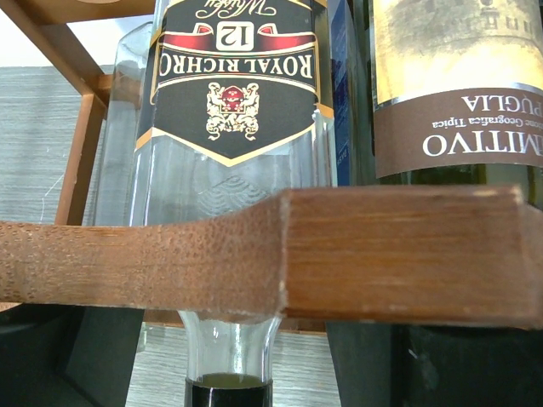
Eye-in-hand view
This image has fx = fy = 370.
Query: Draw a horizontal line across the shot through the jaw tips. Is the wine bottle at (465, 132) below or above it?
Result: above
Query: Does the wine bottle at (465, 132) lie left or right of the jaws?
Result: right
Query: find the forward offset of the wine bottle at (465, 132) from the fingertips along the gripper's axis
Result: 2.0 cm
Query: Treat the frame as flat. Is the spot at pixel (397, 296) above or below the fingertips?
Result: below
